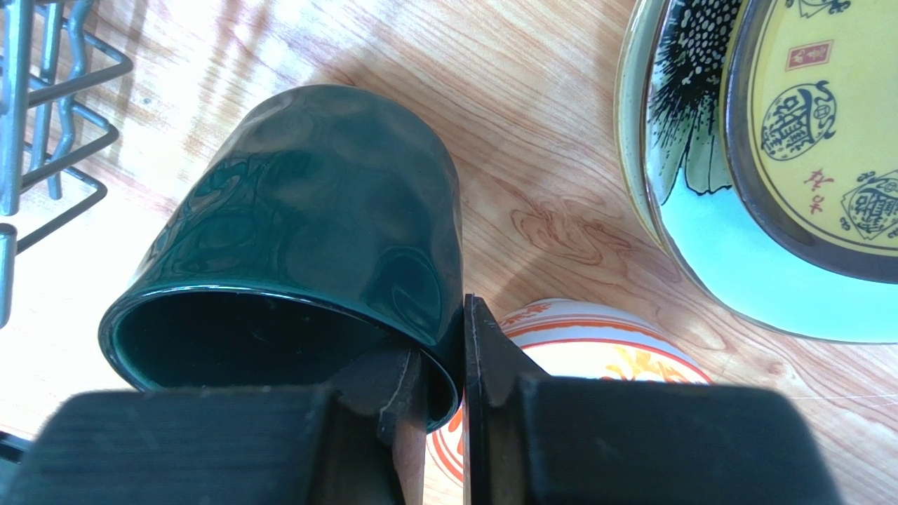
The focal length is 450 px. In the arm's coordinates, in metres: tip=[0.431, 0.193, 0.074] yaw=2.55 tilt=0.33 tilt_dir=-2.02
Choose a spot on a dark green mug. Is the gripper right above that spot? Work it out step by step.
Dark green mug: at (300, 265)
Where the gripper would land: (448, 225)
Gap right in the image: about -0.025 m
Gap up in the image: about 0.042 m, ignoring height (the point only appears below the landing spot because of the viewpoint)
Image right, in the arm's axes = (cos(yaw), sin(yaw)) = (cos(2.55), sin(2.55)) = (-0.830, 0.558)
Image up, in the arm's axes = (-sin(yaw), cos(yaw)) = (-0.558, -0.830)
Move = gap right * image right + gap up * image up = -0.025 * (-0.830, 0.558) + 0.042 * (-0.558, -0.830) = (-0.003, -0.049) m
Target = tip + move = (0.431, 0.193) + (-0.003, -0.049) = (0.428, 0.144) m
Distance to move = sqrt((-0.003)^2 + (-0.049)^2) = 0.049 m
Lined up (within 0.02 m)? 0.049 >= 0.02, so no
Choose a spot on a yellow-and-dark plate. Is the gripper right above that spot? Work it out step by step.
Yellow-and-dark plate: at (809, 107)
Where the gripper would land: (448, 225)
Gap right in the image: about 0.109 m
Gap up in the image: about 0.059 m
Image right, in the arm's axes = (cos(yaw), sin(yaw)) = (cos(2.55), sin(2.55)) = (-0.830, 0.558)
Image up, in the arm's axes = (-sin(yaw), cos(yaw)) = (-0.558, -0.830)
Move = gap right * image right + gap up * image up = 0.109 * (-0.830, 0.558) + 0.059 * (-0.558, -0.830) = (-0.123, 0.012) m
Target = tip + move = (0.431, 0.193) + (-0.123, 0.012) = (0.308, 0.205) m
Distance to move = sqrt((-0.123)^2 + 0.012^2) = 0.124 m
Lined up (within 0.02 m)? 0.124 >= 0.02, so no
